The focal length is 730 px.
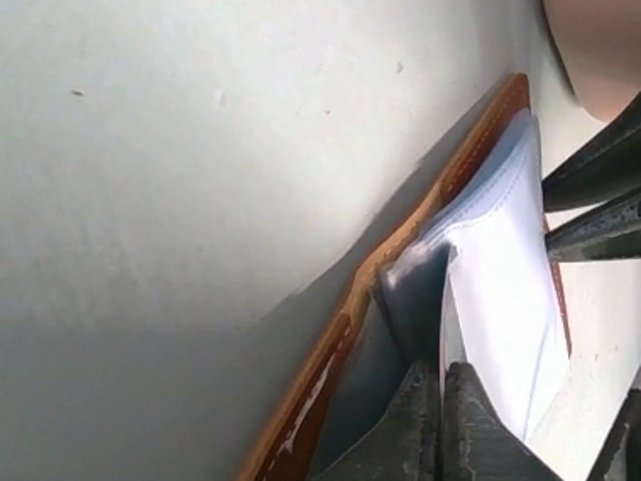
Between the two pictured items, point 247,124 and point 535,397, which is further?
point 535,397

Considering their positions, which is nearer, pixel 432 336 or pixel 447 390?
pixel 447 390

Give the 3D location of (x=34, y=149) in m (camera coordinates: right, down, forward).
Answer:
(-0.031, -0.010, 0.088)

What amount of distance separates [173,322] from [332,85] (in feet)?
0.17

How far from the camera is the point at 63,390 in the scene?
93 millimetres

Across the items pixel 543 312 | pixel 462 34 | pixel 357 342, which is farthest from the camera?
pixel 543 312

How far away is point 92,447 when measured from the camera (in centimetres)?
9.7

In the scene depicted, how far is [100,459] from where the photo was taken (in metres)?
0.10

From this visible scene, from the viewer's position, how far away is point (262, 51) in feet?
0.38

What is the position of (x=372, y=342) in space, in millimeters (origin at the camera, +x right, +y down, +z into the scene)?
(10, 20, 140)

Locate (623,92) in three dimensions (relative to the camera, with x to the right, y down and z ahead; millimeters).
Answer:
(90, -44, 208)

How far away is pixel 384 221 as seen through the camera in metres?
0.15

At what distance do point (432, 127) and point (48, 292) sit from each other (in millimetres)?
94

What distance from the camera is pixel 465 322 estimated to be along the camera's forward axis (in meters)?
0.16

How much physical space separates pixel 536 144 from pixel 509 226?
2.8 centimetres

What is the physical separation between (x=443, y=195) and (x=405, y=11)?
0.129 feet

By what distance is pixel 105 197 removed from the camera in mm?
96

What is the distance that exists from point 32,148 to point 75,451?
0.04m

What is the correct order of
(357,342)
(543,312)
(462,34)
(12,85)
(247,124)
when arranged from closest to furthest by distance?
(12,85), (247,124), (357,342), (462,34), (543,312)

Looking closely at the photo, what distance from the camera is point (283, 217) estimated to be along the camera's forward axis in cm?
12.2

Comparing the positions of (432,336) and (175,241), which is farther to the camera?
(432,336)

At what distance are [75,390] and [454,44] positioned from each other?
0.11 metres

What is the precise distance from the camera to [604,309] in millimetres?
296
